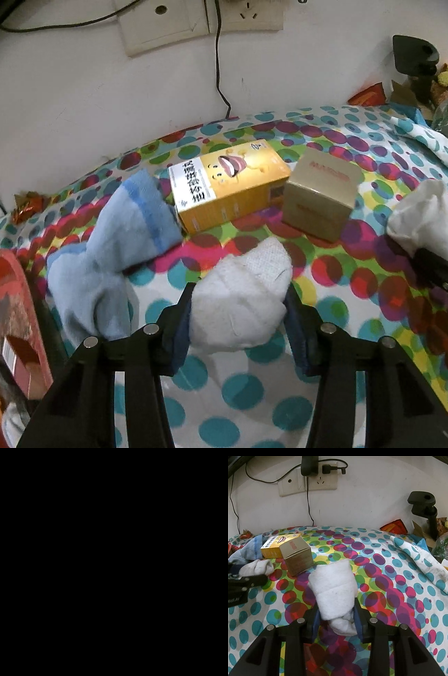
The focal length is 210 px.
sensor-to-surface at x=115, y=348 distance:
2.5 inches
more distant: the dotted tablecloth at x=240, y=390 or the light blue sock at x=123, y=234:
the light blue sock
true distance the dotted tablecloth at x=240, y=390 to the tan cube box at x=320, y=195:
4.8 inches
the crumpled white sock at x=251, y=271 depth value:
3.8 inches
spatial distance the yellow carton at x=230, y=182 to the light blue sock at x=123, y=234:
3.1 inches
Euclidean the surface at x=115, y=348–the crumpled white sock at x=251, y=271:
2.7 inches
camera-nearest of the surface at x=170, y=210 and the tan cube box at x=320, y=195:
the tan cube box at x=320, y=195
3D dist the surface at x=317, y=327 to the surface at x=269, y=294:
1.1 inches
